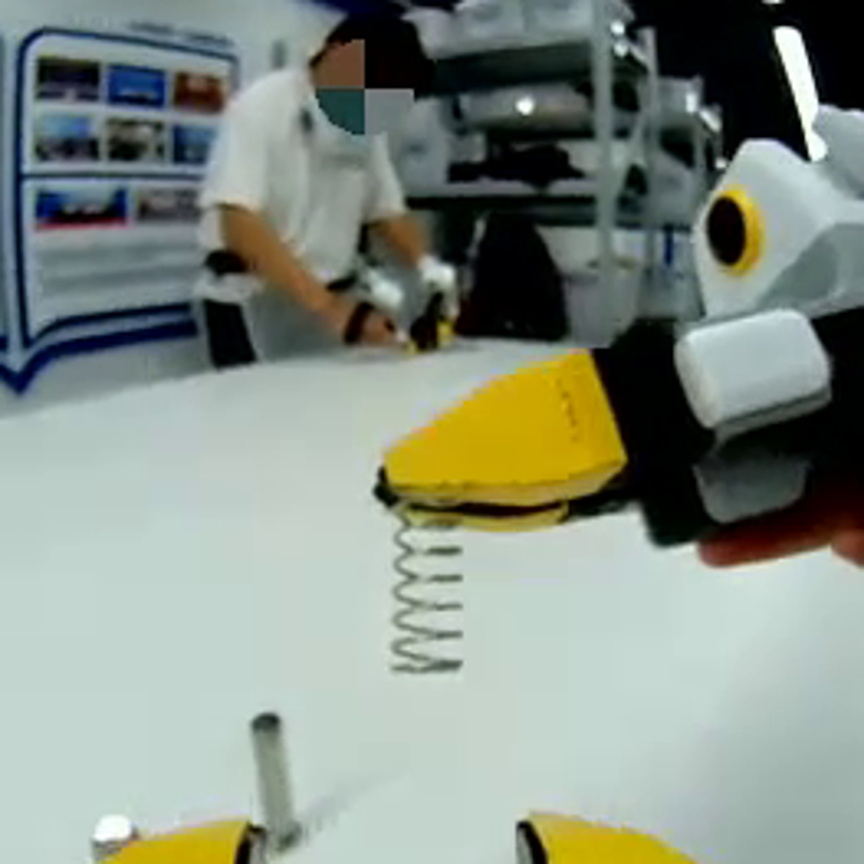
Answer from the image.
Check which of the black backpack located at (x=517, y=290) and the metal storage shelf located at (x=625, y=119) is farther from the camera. the metal storage shelf
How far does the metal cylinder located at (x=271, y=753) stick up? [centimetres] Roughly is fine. 6 cm
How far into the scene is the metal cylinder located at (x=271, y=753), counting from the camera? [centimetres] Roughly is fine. 22 cm
